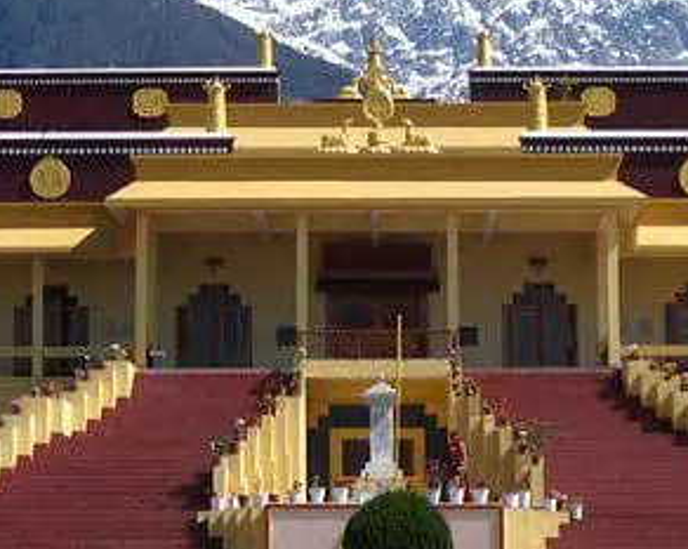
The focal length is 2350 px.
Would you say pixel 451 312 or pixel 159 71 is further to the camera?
pixel 159 71

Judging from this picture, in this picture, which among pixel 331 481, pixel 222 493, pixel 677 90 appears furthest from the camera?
pixel 677 90

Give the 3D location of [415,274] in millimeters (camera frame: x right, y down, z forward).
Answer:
(1457, 0, 47702)

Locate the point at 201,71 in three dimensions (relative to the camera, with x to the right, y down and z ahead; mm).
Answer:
(-3516, -5000, 58257)

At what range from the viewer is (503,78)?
5921cm

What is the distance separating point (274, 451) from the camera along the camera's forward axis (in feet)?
131

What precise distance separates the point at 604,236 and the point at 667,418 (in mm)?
6207

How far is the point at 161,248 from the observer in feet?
160

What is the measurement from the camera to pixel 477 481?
3830 centimetres

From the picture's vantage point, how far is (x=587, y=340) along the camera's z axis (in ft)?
159

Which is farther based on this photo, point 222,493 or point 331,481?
point 331,481

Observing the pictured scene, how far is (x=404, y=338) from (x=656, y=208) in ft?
25.6

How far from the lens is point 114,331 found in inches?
1955

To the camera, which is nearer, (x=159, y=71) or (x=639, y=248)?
(x=639, y=248)

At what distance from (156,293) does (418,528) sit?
18.3 meters

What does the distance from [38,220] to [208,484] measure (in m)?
13.9

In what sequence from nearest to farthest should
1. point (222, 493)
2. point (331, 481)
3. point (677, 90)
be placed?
1. point (222, 493)
2. point (331, 481)
3. point (677, 90)

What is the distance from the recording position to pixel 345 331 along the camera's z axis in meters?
44.0

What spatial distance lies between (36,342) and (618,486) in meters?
15.1

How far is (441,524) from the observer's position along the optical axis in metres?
31.5

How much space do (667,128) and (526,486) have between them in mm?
22235

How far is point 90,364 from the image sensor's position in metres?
44.5

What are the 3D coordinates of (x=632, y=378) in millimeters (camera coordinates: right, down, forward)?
(5172, 1857, 42060)
